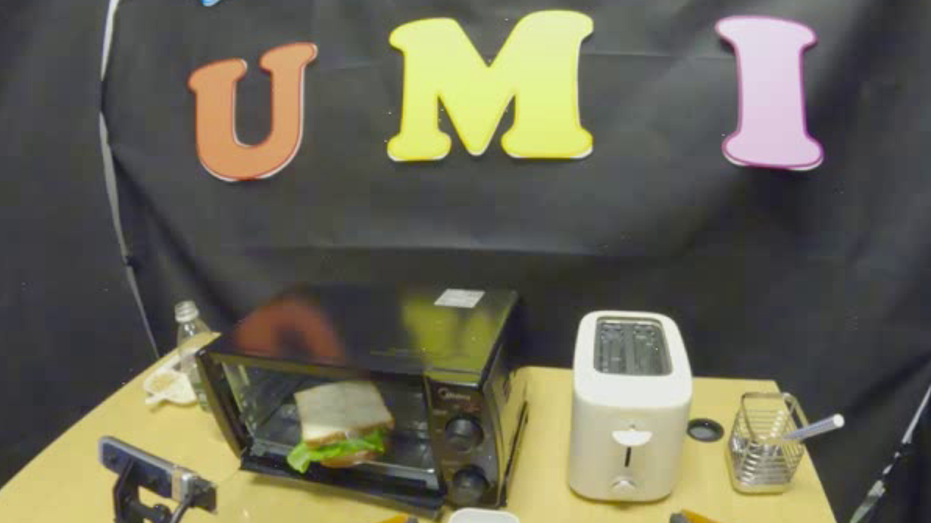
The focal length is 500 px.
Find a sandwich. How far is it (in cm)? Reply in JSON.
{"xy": [342, 409], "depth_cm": 58.7}
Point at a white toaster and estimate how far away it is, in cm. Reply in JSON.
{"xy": [634, 378], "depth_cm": 50.2}
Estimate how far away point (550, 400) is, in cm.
74.9
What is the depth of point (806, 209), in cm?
72.7
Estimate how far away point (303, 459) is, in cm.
53.7
